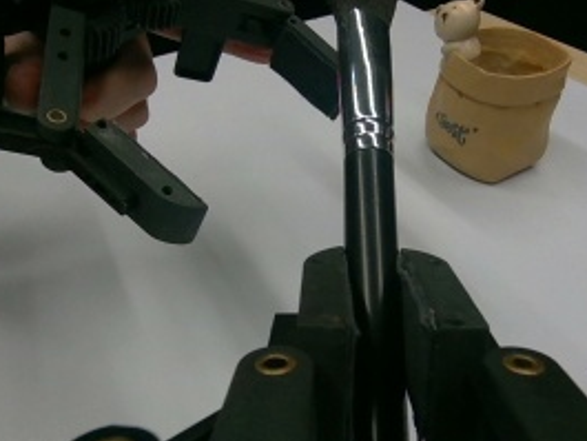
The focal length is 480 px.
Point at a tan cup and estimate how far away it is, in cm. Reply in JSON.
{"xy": [497, 89], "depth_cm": 27.8}
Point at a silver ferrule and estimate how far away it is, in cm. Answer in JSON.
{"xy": [362, 27], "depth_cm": 10.6}
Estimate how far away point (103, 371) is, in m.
0.23
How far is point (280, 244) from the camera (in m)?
0.29
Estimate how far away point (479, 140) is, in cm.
30.5
